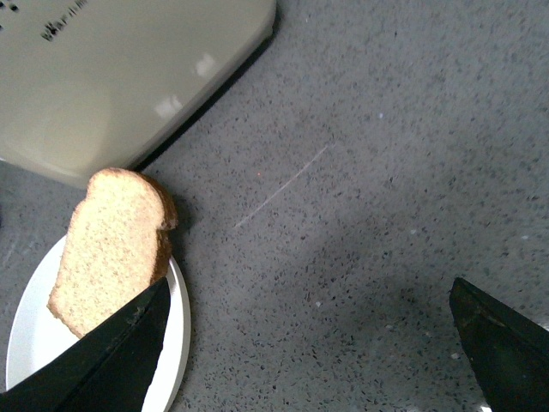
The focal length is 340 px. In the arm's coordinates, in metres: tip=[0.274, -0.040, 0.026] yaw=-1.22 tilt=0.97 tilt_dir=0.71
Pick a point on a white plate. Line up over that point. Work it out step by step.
White plate: pixel (39, 336)
Going straight down, the gripper lands at: (377, 312)
Error right in the picture ≈ -0.287 m
Error up in the picture ≈ -0.019 m
Picture right, in the arm's axes = (cos(yaw), sin(yaw)) = (cos(-1.22), sin(-1.22)) = (0.344, -0.939)
Picture up, in the arm's axes = (-sin(yaw), cos(yaw)) = (0.939, 0.344)
Move = error right × picture right + error up × picture up = -0.287 × (0.344, -0.939) + (-0.019) × (0.939, 0.344) = (-0.117, 0.263) m
Goal = tip + move = (0.274, -0.040) + (-0.117, 0.263) = (0.157, 0.223) m
Length of the move = √((-0.117)² + 0.263²) = 0.288 m
Lined up before moving (within 0.02 m)? 0.288 ≥ 0.02, so no
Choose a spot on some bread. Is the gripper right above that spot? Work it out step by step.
Bread: pixel (117, 252)
Going straight down, the gripper lands at: (377, 312)
Error right in the picture ≈ -0.179 m
Error up in the picture ≈ 0.043 m
Picture right, in the arm's axes = (cos(yaw), sin(yaw)) = (cos(-1.22), sin(-1.22)) = (0.344, -0.939)
Picture up, in the arm's axes = (-sin(yaw), cos(yaw)) = (0.939, 0.344)
Move = error right × picture right + error up × picture up = -0.179 × (0.344, -0.939) + 0.043 × (0.939, 0.344) = (-0.021, 0.183) m
Goal = tip + move = (0.274, -0.040) + (-0.021, 0.183) = (0.253, 0.143) m
Length of the move = √((-0.021)² + 0.183²) = 0.184 m
Lined up (within 0.02 m)? 0.184 ≥ 0.02, so no
